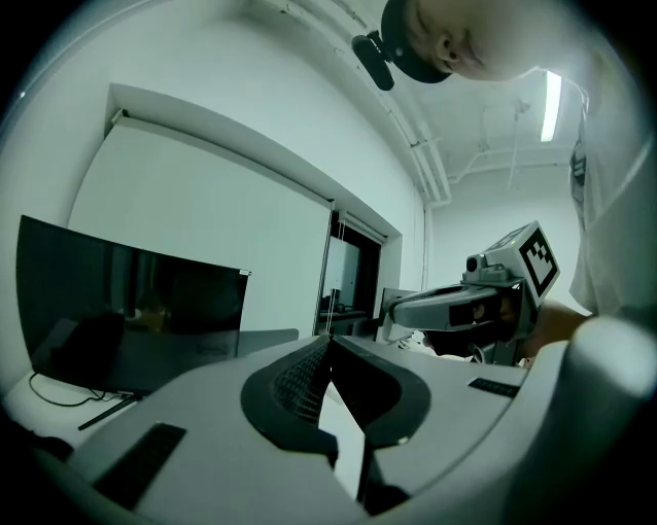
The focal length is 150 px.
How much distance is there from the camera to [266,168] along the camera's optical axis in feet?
2.404

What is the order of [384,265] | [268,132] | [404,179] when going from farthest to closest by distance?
1. [404,179]
2. [384,265]
3. [268,132]

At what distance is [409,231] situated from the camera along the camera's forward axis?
1.865 metres

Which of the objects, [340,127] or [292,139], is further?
[340,127]

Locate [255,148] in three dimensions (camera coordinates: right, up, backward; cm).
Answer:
(-35.6, 55.8, -62.2)

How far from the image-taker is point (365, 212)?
4.120 feet

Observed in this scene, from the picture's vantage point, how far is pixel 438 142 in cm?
187.4

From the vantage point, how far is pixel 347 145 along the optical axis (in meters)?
1.068

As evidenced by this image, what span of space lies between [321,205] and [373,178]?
64.9 centimetres

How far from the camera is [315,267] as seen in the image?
968 mm

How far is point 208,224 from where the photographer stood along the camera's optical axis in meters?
0.563

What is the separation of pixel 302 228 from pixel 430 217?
2.863 meters

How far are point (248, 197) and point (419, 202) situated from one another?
2.745 metres

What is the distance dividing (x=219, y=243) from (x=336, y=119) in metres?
1.269

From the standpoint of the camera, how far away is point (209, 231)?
22.29 inches

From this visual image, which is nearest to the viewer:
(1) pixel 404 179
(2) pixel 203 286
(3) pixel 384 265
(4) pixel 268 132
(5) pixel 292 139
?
(2) pixel 203 286

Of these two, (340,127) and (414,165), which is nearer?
(340,127)

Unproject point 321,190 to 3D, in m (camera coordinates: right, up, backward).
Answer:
(-0.045, 0.482, -0.990)

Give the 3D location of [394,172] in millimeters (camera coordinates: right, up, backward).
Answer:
(858, 1168, -1757)

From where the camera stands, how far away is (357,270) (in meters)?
1.565

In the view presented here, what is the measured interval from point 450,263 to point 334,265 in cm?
232.9

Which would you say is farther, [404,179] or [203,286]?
[404,179]

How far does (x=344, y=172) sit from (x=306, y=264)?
694mm
